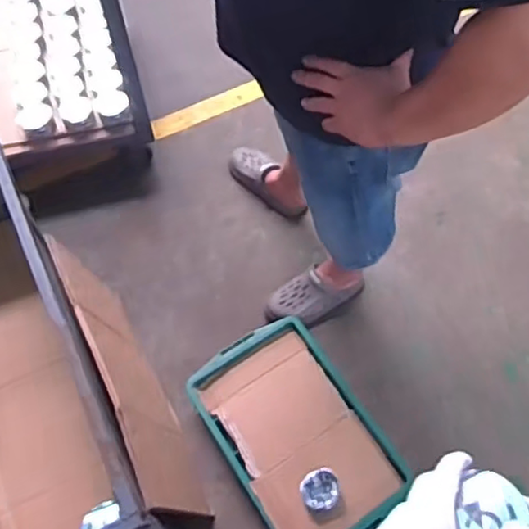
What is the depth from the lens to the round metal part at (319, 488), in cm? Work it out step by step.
Edges: (320, 467), (319, 515)
Physical span parallel to the image plane ≈ 10.6 cm
Span in the image = √((320 − 319)² + (515 − 467)²) = 48 px
Focal length ≈ 620 px
Depth = focal length × physical span / span in the image = 620 × 10.6 / 48 = 136.9 cm
